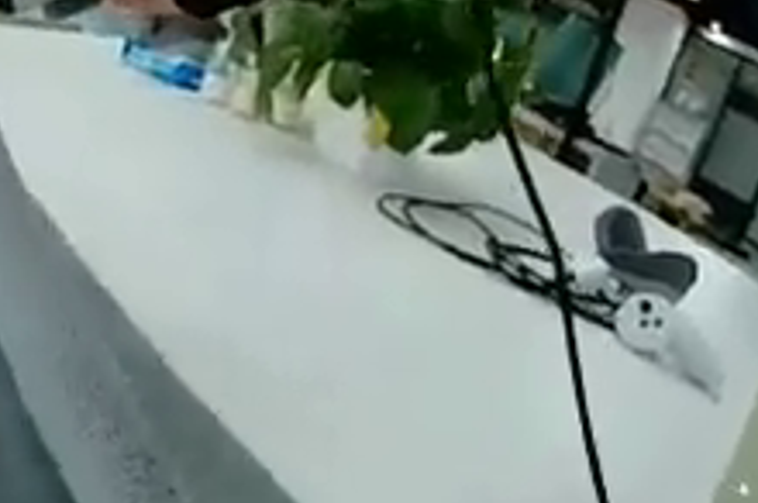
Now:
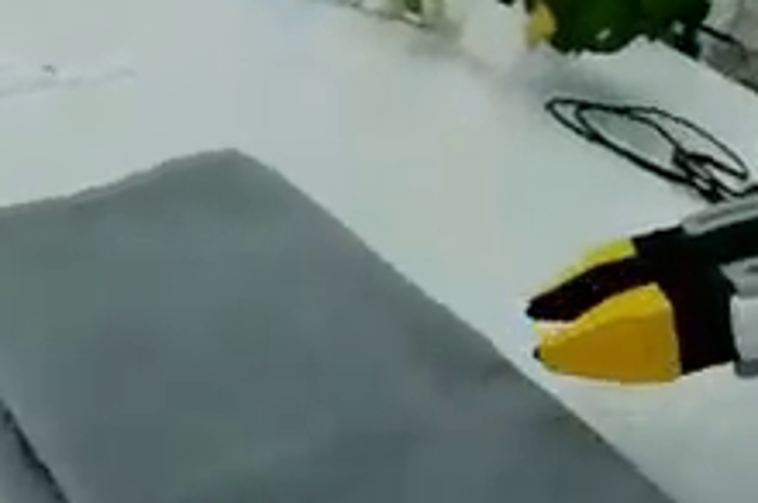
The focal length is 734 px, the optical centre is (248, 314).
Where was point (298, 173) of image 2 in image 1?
[118, 239]
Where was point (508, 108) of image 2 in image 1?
[341, 201]
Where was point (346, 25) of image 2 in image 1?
[209, 122]
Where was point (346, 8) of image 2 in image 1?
[212, 107]
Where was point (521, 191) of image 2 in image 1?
[318, 265]
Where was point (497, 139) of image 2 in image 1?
[313, 224]
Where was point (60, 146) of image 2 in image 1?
out of view
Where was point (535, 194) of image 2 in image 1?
[331, 269]
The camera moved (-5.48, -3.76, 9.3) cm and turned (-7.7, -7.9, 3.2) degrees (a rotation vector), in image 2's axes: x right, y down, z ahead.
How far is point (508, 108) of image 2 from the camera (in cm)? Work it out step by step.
Match in image 1: (341, 201)
Lens distortion: too large to triangulate
Depth: about 62.8 cm
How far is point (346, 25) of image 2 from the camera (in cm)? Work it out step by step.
Match in image 1: (209, 122)
Lens distortion: too large to triangulate
Depth: about 76.1 cm
